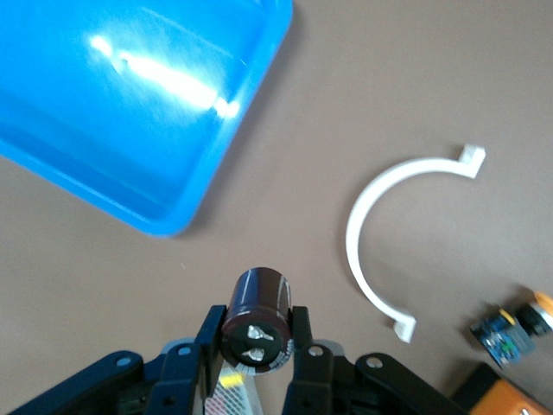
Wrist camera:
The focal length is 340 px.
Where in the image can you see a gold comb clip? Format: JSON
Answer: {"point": null}
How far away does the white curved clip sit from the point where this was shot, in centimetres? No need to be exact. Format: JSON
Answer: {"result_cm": 32}
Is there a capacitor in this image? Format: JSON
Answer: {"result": true}
